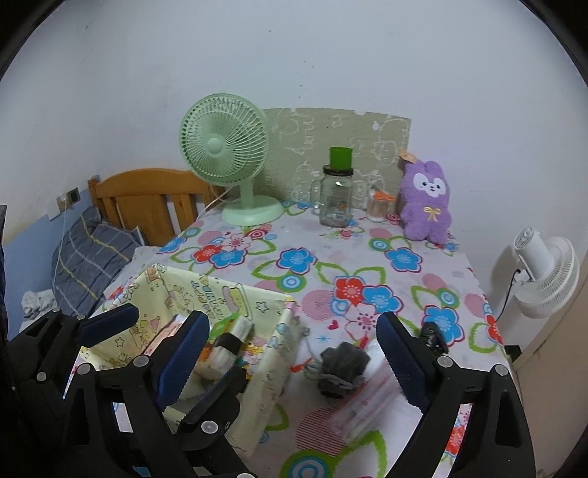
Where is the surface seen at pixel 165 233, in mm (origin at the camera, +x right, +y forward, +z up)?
(-559, 886, 82)

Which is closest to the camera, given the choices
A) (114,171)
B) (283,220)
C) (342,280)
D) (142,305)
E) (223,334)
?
(223,334)

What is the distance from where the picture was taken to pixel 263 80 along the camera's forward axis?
1.647ft

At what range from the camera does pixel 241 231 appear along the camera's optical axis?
53.6cm

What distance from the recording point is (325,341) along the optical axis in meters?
0.279

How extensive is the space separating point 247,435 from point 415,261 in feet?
1.388

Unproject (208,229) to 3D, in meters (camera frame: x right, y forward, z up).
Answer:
(-0.211, 0.543, 0.055)

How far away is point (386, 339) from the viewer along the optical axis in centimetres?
9.9

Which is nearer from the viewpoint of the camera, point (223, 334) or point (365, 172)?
point (223, 334)

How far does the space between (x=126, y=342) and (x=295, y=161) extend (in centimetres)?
59.4

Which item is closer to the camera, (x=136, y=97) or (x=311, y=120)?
(x=311, y=120)

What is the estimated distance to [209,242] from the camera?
49.5 centimetres

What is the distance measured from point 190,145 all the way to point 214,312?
14.73 inches

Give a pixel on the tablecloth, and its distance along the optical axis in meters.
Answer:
(331, 265), 0.416 meters

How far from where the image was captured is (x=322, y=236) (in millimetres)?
505

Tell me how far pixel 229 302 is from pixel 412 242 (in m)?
0.431

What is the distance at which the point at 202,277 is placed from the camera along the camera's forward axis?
0.240m

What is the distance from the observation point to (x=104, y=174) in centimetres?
84.7
